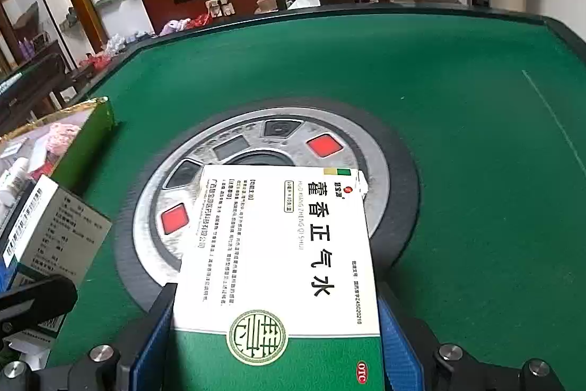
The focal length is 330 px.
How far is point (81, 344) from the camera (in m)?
0.17
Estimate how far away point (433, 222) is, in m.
0.18
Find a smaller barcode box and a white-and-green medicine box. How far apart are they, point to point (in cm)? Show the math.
Smaller barcode box: at (58, 224), depth ≈ 12.1 cm
White-and-green medicine box: at (280, 283), depth ≈ 10.9 cm
Difference in the image plane ≈ 9.9 cm
Depth difference = 12.1 − 10.9 = 1.2 cm
Distance = √(difference in the image plane² + depth difference²) = √(9.9² + 1.2²) = 10.0 cm
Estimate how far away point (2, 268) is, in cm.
11.1
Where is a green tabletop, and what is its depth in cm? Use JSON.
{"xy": [519, 187], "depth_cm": 17.8}
